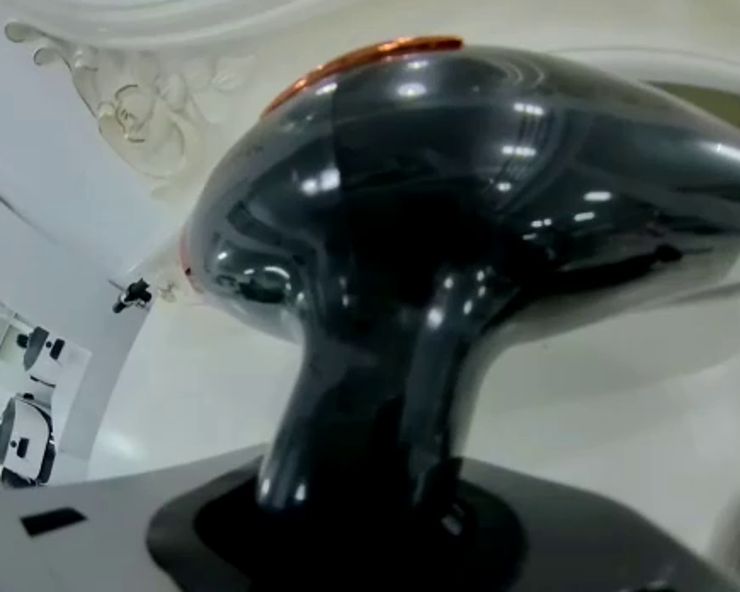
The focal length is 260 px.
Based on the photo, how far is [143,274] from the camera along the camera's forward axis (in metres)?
0.212

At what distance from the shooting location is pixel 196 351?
21.8 cm

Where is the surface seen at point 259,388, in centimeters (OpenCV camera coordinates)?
(-7.5, 6.3, 15.8)

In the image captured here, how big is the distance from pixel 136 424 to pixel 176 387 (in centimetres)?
9.2

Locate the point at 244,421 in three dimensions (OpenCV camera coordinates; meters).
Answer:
(-0.083, 0.084, 0.148)

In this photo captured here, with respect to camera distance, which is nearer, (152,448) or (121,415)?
(152,448)

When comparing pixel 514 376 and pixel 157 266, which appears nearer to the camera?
pixel 514 376

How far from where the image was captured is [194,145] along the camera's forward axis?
21.4 centimetres

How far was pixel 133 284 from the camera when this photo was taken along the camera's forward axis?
0.491 meters

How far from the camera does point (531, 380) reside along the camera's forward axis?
101 mm

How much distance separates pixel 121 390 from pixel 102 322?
1.897 ft

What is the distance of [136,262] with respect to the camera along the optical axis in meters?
0.187

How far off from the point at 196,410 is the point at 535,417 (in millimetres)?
232

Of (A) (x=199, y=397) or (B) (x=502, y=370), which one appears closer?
(B) (x=502, y=370)

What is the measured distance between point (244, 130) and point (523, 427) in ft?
0.981

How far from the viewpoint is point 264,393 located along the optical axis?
6.03 inches

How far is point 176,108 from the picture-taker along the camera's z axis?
0.177m

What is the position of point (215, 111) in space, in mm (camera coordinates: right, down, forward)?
(-139, -175, 186)

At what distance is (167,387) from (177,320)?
0.098 metres

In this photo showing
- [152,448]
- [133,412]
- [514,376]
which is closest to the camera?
[514,376]

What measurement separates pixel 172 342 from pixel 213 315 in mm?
85

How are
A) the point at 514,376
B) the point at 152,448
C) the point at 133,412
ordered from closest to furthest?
the point at 514,376 → the point at 152,448 → the point at 133,412

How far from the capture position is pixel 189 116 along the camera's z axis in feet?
0.615
